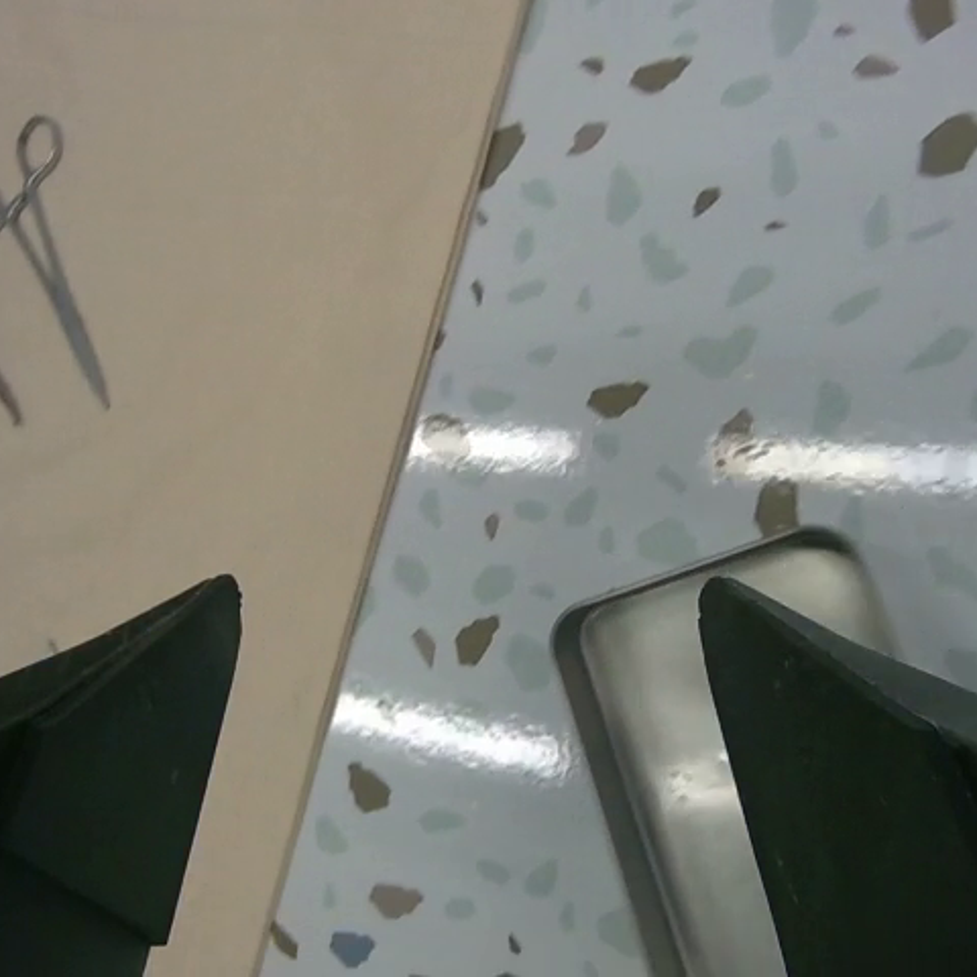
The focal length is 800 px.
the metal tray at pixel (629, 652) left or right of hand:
right
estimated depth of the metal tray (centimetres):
25
